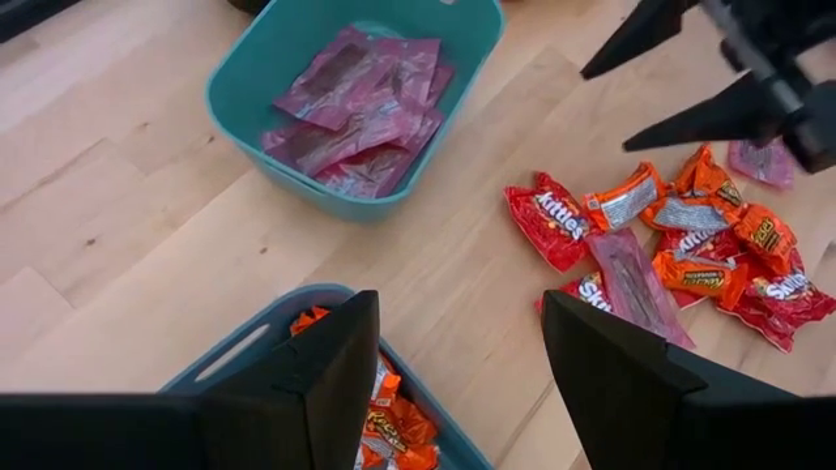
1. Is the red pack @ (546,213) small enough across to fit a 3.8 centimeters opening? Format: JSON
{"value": false}
